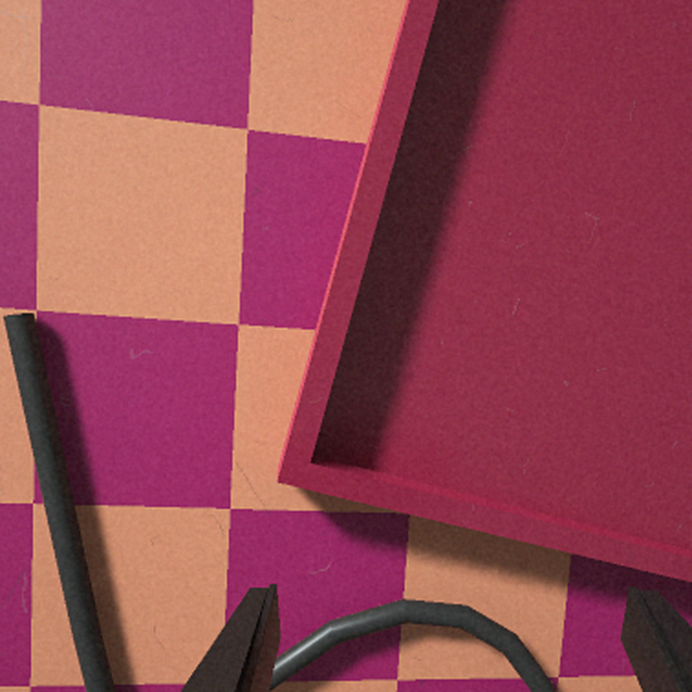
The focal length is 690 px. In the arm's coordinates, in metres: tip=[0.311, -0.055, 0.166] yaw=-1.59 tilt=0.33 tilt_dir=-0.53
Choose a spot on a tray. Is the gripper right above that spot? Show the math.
Tray: pixel (654, 264)
Going straight down, the gripper lands at: (390, 509)
Gap right in the picture ≈ 0.074 m
Gap up in the picture ≈ 0.067 m
Picture right, in the arm's axes = (cos(yaw), sin(yaw)) = (cos(-1.59), sin(-1.59)) = (-0.019, -1.000)
Picture up, in the arm's axes = (-sin(yaw), cos(yaw)) = (1.000, -0.019)
Move = gap right × picture right + gap up × picture up = 0.074 × (-0.019, -1.000) + 0.067 × (1.000, -0.019) = (0.066, -0.075) m
Target = tip + move = (0.311, -0.055) + (0.066, -0.075) = (0.377, -0.130) m
Distance to move = √(0.066² + (-0.075)²) = 0.100 m
Lined up (within 0.02 m)? 0.100 ≥ 0.02, so no
